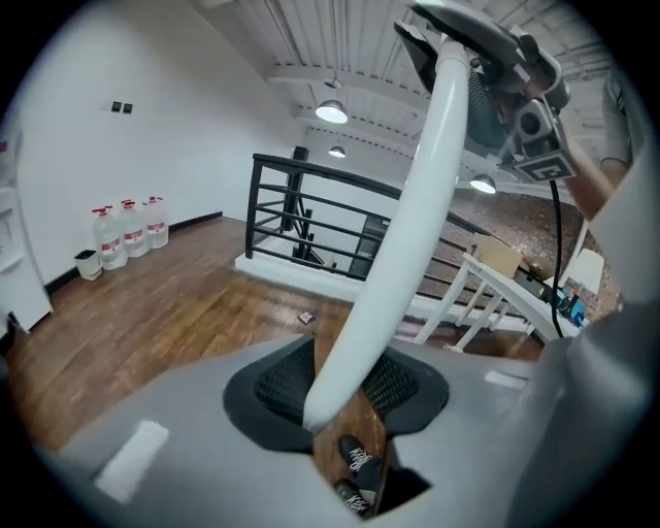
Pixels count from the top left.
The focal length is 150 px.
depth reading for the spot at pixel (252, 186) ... 1.10 m
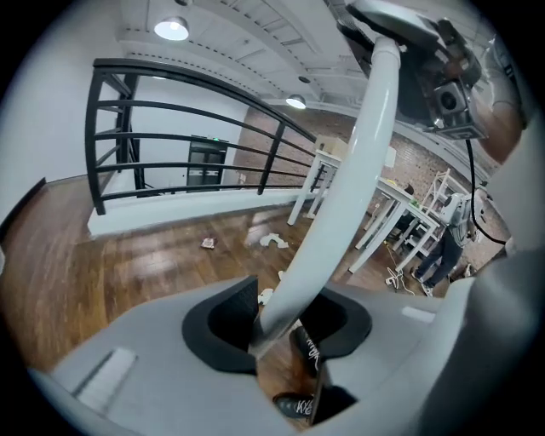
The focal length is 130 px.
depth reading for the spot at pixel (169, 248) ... 0.64 m
